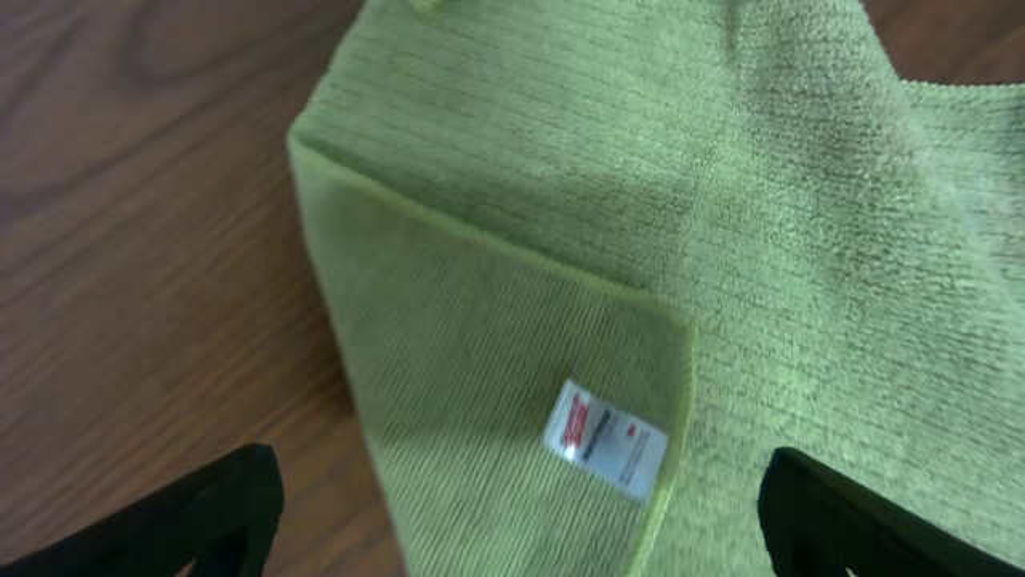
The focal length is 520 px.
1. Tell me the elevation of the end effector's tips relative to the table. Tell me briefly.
The drop is 7.8 centimeters.
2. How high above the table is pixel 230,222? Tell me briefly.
It's 0.0 centimeters up.
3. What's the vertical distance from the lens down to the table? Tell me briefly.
The camera is at 17.7 centimeters.
